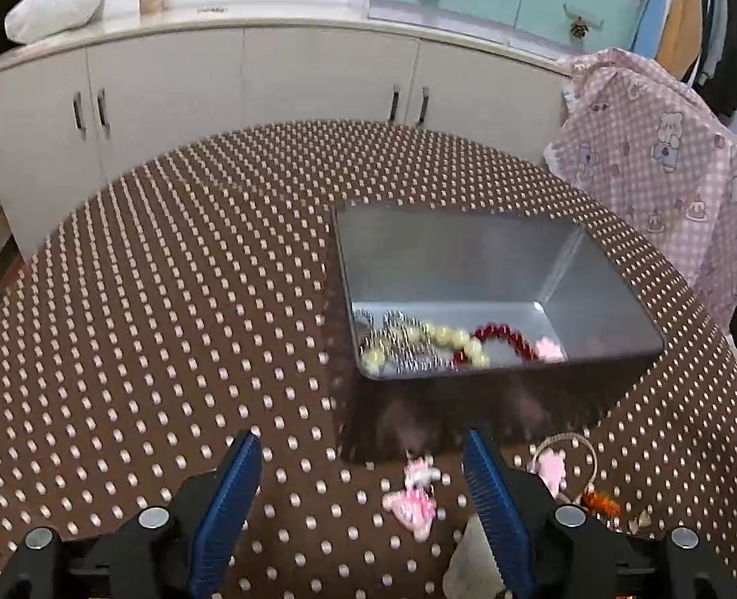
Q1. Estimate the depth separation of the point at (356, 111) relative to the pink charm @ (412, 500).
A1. 0.735 m.

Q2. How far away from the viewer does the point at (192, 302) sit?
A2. 0.217 m.

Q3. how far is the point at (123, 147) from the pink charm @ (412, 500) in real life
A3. 1.026 m.

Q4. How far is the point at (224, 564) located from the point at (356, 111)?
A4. 0.951 m.

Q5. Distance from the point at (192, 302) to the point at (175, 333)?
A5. 0.023 m.

